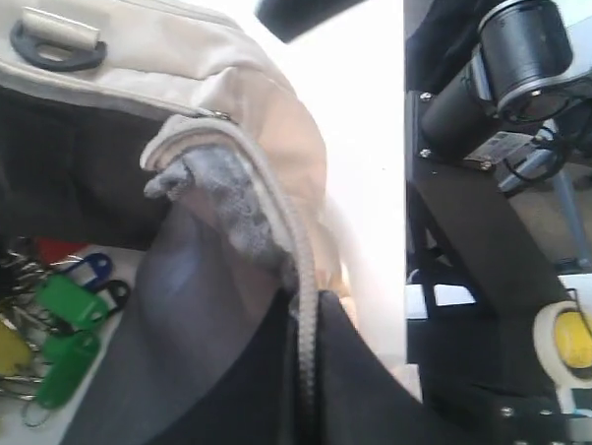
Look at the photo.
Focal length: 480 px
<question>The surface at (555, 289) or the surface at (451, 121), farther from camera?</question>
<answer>The surface at (555, 289)</answer>
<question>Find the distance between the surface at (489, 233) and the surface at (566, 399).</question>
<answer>About 19.8 centimetres</answer>
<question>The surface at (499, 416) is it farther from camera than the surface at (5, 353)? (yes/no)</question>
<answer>Yes</answer>
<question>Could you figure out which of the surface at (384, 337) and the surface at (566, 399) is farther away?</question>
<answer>The surface at (566, 399)</answer>
